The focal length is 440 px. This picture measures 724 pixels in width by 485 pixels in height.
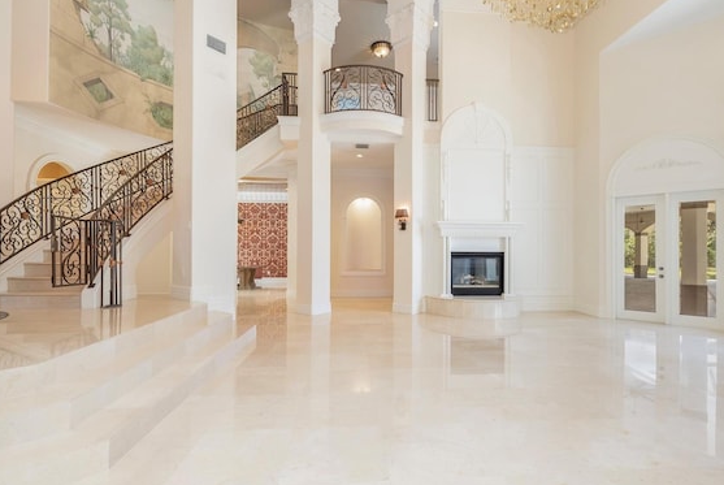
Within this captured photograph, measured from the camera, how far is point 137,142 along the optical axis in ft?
31.5

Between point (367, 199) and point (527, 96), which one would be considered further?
point (367, 199)

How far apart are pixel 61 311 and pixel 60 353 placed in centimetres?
264

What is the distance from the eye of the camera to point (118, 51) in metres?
8.83

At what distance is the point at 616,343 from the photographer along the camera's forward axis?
581 centimetres

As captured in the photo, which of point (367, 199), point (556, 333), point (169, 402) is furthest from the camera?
point (367, 199)

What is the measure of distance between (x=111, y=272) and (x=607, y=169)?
8.59 metres

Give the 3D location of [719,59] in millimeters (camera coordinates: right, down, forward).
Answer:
(5783, -2962, 6883)

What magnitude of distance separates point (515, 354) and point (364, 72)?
6.51 metres

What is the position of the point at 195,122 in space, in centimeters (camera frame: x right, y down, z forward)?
(-268, -193, 725)

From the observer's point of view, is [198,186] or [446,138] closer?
[198,186]

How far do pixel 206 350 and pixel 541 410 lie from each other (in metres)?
3.47

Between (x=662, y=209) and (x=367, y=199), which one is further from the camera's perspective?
(x=367, y=199)

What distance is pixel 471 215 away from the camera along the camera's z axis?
356 inches

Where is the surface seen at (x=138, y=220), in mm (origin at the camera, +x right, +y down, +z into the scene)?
(-3690, -362, 7433)

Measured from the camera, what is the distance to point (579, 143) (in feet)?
29.7

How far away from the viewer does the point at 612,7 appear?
7.93 meters

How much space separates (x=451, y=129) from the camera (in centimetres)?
909

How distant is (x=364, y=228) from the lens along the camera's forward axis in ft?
42.4

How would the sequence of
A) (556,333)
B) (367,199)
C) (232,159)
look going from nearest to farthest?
(556,333)
(232,159)
(367,199)

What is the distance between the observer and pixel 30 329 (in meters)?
4.19

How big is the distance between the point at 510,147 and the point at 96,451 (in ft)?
28.4

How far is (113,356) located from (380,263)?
9302 millimetres
